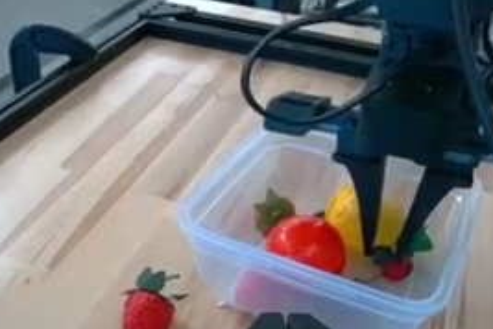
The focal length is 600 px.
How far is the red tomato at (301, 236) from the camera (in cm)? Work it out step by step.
Physical size: about 4.8 cm
Endpoints: (275, 227), (344, 252)
Size in pixels = sqrt((344 - 275)^2 + (252 - 227)^2) = 73 px
Depth = focal length * physical size / size in pixels = 600 * 4.8 / 73 = 39.5 cm
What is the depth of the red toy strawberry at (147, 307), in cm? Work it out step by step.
Physical size: about 3.0 cm
Endpoints: (126, 297), (170, 319)
Size in pixels = sqrt((170 - 126)^2 + (319 - 297)^2) = 49 px
Depth = focal length * physical size / size in pixels = 600 * 3.0 / 49 = 36.7 cm
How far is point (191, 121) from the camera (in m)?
0.611
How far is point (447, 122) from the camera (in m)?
0.343
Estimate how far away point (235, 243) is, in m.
0.347
